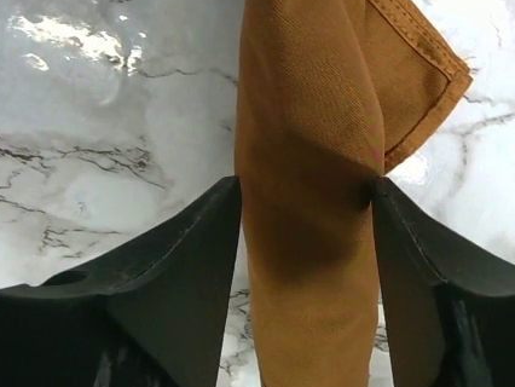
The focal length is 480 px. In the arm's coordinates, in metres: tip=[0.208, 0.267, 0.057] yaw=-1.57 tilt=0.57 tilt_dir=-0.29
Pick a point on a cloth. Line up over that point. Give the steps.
Cloth: pixel (349, 79)
Where the gripper would land: (304, 187)
Offset right in the picture ~ 0.016 m
Offset up in the picture ~ 0.033 m
Picture right, in the arm's axes = (cos(yaw), sin(yaw)) = (cos(-1.57), sin(-1.57)) = (0.001, -1.000)
Picture up, in the arm's axes = (-sin(yaw), cos(yaw)) = (1.000, 0.001)
Move = offset right * picture right + offset up * picture up = 0.016 * (0.001, -1.000) + 0.033 * (1.000, 0.001) = (0.033, -0.016) m
New position = tip + move = (0.208, 0.267) + (0.033, -0.016) = (0.241, 0.251) m
Length of the move = sqrt(0.033**2 + (-0.016)**2) = 0.037 m
Already lined up (within 0.02 m)? 0.037 >= 0.02, so no
